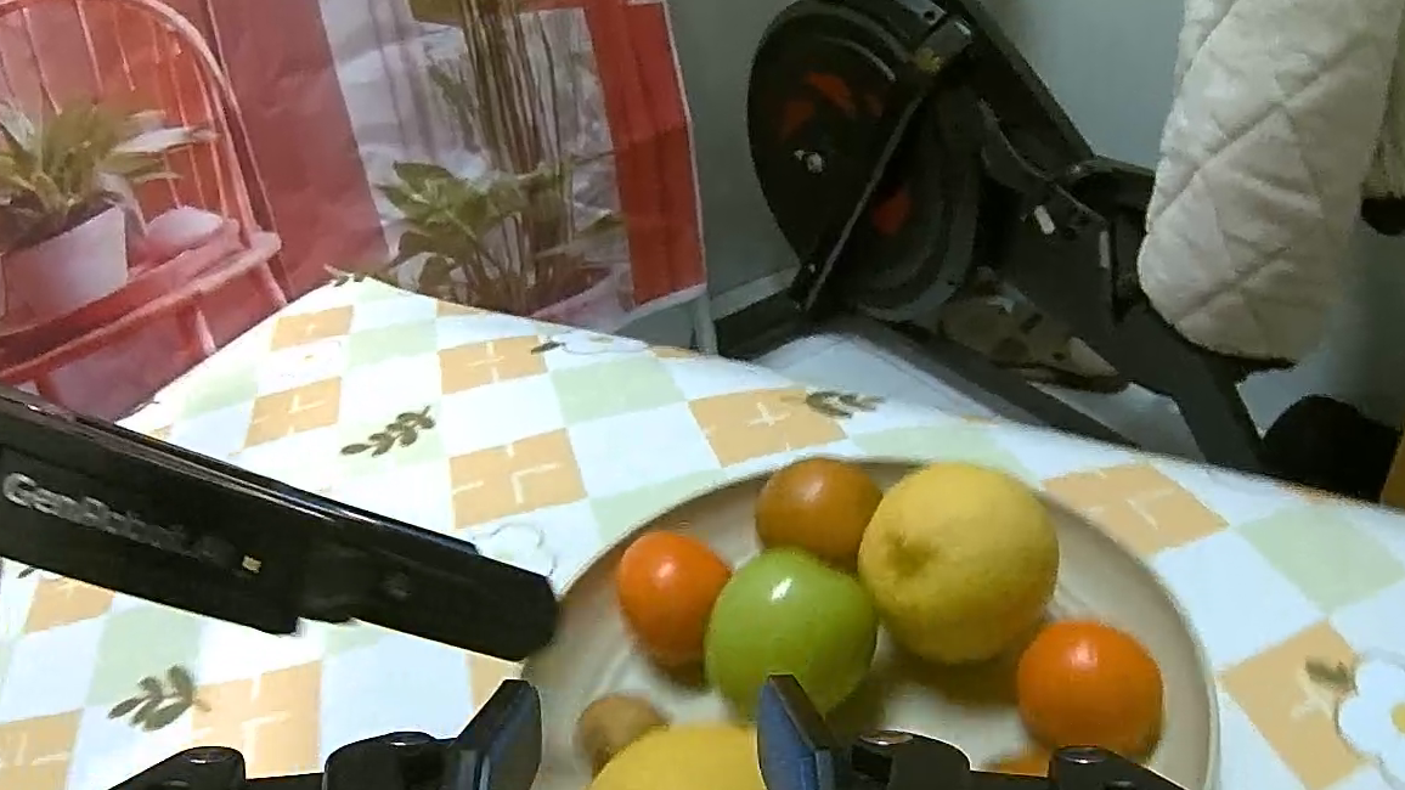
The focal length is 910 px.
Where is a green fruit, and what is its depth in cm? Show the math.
Position in the image: (794, 614)
Opposite edges: (706, 634), (876, 634)
Size in pixels = 876 - 706 = 170 px
Real size ≈ 4.6 cm
Depth = focal length · real size / size in pixels = 910 · 4.6 / 170 = 24.6 cm
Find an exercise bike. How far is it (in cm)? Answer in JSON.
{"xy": [915, 159], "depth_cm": 105.8}
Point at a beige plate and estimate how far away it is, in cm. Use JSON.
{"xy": [591, 658], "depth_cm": 27.4}
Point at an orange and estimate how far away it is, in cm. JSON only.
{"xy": [1084, 680], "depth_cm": 21.3}
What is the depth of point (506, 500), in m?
0.368
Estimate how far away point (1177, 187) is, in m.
0.561
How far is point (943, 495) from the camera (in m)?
0.237
